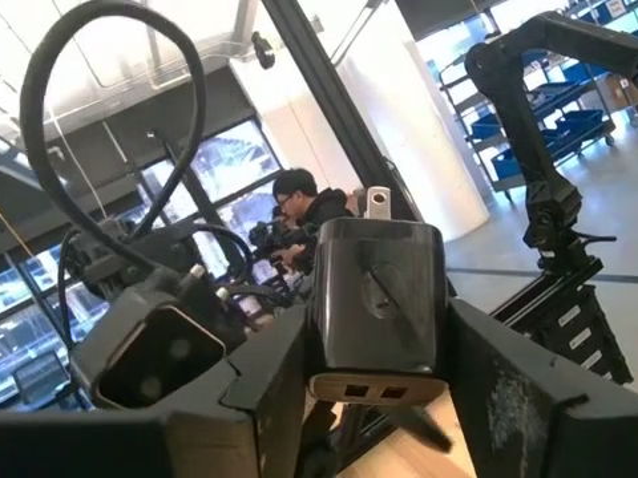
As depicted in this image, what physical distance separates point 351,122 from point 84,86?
163.07 inches

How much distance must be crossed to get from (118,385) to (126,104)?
4.75 m

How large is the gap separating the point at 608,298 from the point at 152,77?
13.989 ft

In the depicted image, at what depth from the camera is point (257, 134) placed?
4552 millimetres

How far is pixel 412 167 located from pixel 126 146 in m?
2.84

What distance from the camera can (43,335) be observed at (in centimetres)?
405.4

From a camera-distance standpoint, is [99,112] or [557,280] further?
[99,112]

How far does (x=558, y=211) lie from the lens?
0.65 m

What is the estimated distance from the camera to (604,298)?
2.17m

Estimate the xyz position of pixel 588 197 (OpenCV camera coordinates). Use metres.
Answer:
(2.377, -0.370, 3.671)

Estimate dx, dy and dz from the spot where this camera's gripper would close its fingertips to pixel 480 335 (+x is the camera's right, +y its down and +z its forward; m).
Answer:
(0.016, -0.001, -0.027)

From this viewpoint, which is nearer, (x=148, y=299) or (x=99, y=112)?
(x=148, y=299)

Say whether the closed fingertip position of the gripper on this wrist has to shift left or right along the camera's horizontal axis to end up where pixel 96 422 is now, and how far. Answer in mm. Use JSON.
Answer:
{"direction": "left", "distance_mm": 33}

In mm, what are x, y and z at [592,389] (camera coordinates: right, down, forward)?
(40, 22, 60)

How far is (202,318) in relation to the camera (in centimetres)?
19.0

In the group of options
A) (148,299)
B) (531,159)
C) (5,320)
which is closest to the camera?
(148,299)

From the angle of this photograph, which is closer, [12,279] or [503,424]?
[503,424]

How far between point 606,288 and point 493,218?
219.0 cm

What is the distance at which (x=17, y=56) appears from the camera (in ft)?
11.12

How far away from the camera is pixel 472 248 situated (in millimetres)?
3787

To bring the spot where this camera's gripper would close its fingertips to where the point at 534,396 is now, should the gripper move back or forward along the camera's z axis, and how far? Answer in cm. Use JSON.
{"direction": "back", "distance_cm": 4.7}

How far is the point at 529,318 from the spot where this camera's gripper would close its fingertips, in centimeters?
62.1

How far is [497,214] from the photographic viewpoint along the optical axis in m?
4.41

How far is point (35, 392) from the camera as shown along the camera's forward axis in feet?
13.05

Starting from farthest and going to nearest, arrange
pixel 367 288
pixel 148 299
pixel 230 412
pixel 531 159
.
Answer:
pixel 531 159
pixel 148 299
pixel 367 288
pixel 230 412

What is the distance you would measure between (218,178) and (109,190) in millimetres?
1031

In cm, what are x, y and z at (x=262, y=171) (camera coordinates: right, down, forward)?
(-58.4, -70.0, 454.2)
